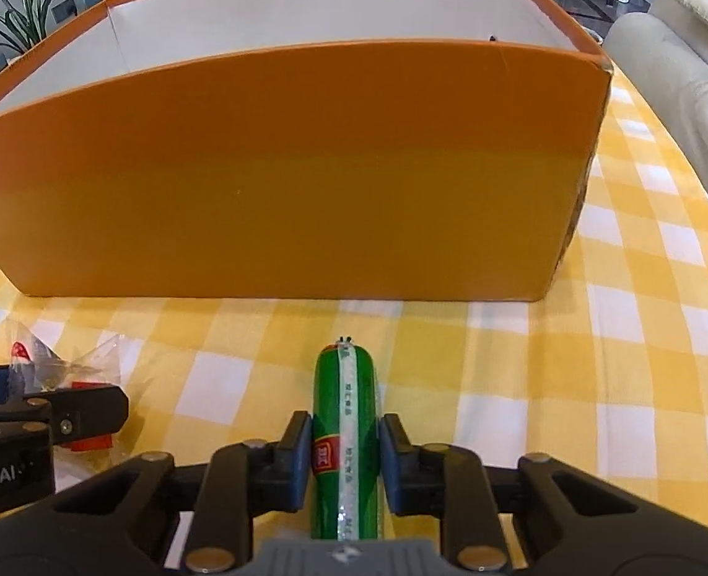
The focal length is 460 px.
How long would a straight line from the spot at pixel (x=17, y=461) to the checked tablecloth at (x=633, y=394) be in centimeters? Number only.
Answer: 21.1
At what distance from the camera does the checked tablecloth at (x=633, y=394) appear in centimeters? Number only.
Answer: 16.1
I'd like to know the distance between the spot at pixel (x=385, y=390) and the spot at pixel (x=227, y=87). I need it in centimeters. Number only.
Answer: 12.2
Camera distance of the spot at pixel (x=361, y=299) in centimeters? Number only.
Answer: 20.5
